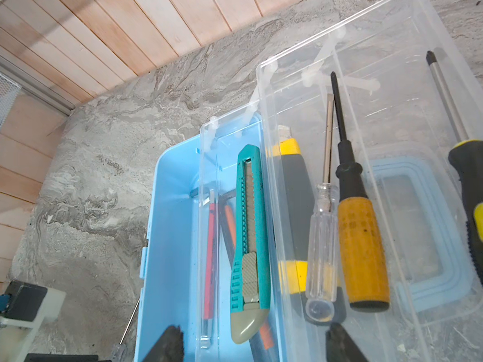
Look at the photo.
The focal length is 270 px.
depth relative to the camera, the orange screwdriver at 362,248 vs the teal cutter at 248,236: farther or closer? closer
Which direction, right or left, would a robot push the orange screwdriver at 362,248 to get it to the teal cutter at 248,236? left
